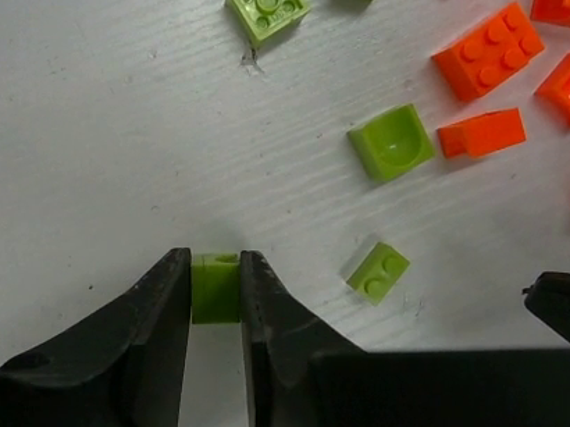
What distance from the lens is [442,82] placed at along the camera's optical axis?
0.159 m

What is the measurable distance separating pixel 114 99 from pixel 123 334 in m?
0.082

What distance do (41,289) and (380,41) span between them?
0.389 feet

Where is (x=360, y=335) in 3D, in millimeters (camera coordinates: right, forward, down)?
(22, 163, 36)

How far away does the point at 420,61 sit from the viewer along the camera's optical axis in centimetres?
15.7

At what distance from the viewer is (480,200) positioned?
0.538ft

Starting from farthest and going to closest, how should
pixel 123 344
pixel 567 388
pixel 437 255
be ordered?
1. pixel 437 255
2. pixel 123 344
3. pixel 567 388

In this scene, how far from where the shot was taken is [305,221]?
157mm

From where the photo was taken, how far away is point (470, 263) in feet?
0.542

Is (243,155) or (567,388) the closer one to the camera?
(567,388)

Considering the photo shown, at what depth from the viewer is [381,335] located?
16.4cm

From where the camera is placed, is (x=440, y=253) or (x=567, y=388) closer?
(x=567, y=388)

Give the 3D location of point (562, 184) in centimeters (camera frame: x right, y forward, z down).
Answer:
(8.2, 16.7, -0.9)

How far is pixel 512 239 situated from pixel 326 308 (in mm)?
59

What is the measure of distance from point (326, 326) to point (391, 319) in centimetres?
7.6

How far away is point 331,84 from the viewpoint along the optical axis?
154 millimetres

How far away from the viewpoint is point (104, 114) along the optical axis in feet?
0.479
